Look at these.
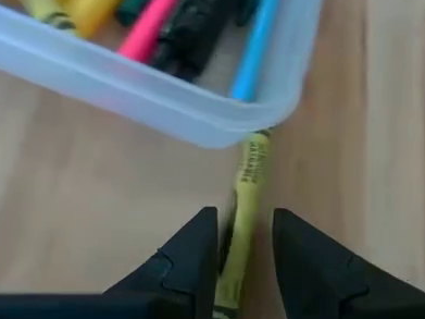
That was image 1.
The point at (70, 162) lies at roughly 10.3 cm from the camera.
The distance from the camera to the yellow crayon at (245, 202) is 11.1 cm.
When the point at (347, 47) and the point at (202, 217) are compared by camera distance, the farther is the point at (347, 47).
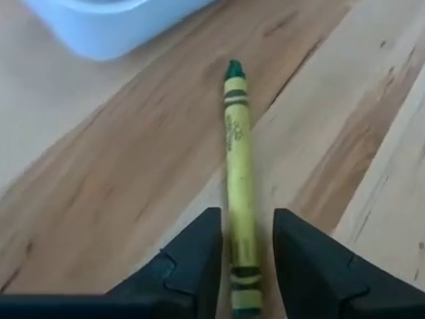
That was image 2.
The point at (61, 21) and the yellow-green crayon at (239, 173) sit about 7.2 cm from each other.
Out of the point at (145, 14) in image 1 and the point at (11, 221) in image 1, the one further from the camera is the point at (145, 14) in image 1.
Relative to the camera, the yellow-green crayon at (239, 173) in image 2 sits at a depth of 10.8 cm.
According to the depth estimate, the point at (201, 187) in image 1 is 11.1 cm from the camera.
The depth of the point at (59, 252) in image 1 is 9.5 cm.
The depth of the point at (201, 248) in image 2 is 7.7 cm.
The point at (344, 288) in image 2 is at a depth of 6.0 cm.
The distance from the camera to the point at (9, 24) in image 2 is 11.5 cm.
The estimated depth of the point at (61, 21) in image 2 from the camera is 10.9 cm.
